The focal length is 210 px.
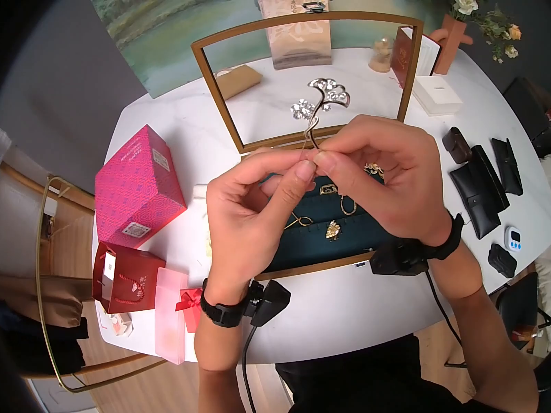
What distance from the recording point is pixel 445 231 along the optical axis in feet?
0.458

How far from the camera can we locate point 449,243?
0.477 ft

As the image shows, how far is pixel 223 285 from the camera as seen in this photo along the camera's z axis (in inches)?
6.94

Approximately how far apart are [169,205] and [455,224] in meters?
0.457

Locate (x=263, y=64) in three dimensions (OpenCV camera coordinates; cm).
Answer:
(-5.3, -45.4, 56.7)

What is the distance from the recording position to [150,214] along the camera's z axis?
38.1 centimetres

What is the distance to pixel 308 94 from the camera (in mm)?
479

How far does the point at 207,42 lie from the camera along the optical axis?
22.2 centimetres

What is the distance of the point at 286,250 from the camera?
358 mm

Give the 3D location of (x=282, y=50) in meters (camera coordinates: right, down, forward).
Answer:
(0.004, -0.447, 0.488)

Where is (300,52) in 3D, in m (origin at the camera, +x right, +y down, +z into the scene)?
(0.058, -0.446, 0.494)

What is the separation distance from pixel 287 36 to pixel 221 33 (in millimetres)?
352

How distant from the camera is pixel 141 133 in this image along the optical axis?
0.419 metres

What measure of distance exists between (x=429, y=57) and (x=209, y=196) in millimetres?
620

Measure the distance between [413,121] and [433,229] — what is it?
1.429 feet

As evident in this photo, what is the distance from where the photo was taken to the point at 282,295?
0.223 metres
